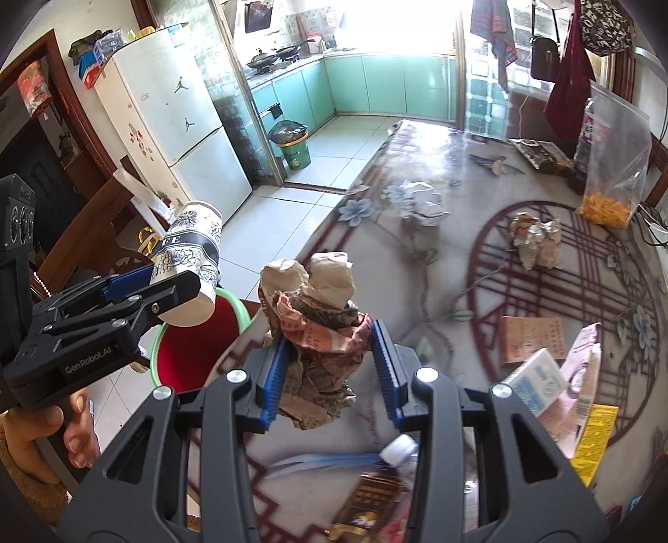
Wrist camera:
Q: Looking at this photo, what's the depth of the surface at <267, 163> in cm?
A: 176.9 cm
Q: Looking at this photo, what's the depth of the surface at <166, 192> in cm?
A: 151.3 cm
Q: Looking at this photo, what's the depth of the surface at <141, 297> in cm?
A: 11.0 cm
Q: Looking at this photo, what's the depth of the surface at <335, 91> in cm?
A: 237.5 cm
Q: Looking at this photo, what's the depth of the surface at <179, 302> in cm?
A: 13.7 cm
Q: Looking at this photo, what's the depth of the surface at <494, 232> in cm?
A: 33.7 cm
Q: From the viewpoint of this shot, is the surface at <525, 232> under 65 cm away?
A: Yes
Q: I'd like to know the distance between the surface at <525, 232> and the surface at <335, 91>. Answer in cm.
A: 279.2 cm
